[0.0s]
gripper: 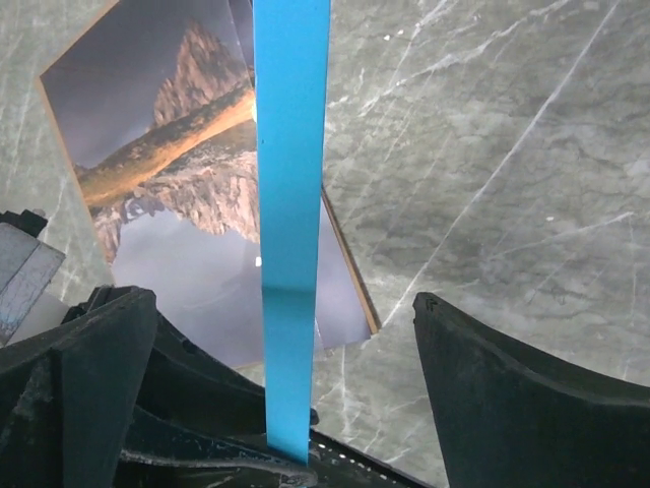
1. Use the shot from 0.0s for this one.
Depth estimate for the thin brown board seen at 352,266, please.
Around 39 cm
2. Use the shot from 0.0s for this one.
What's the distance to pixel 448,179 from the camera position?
Around 34 cm
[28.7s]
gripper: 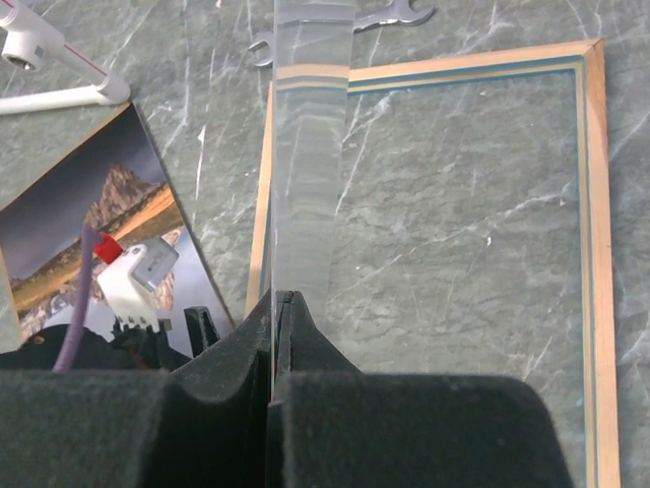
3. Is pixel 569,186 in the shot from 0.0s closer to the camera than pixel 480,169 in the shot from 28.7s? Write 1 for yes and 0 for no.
1
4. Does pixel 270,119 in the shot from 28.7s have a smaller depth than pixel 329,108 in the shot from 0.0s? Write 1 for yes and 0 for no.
0
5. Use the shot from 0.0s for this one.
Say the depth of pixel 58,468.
Around 9 cm
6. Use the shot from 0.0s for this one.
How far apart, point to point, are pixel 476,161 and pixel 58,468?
Around 31 cm
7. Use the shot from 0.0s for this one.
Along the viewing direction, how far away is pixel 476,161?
Around 33 cm
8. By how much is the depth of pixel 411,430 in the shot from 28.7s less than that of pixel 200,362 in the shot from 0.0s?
18 cm
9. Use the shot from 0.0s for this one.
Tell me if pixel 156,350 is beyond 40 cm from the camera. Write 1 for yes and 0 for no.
0
